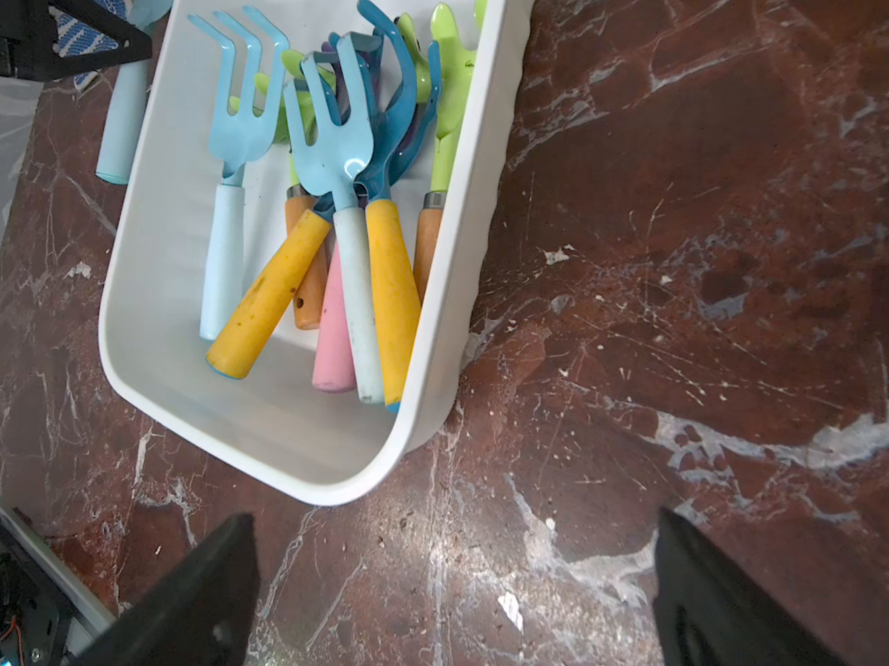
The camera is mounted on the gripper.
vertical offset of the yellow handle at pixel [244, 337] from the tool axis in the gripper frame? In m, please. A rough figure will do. Down 0.06m
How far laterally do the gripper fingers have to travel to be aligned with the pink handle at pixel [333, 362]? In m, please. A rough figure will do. Left 0.07m
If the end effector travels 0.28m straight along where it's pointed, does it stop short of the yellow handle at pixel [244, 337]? No
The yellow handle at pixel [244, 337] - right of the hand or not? No
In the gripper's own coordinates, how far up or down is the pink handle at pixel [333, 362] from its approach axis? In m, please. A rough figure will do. Down 0.07m
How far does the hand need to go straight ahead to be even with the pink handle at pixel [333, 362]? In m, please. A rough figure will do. Around 0.14m
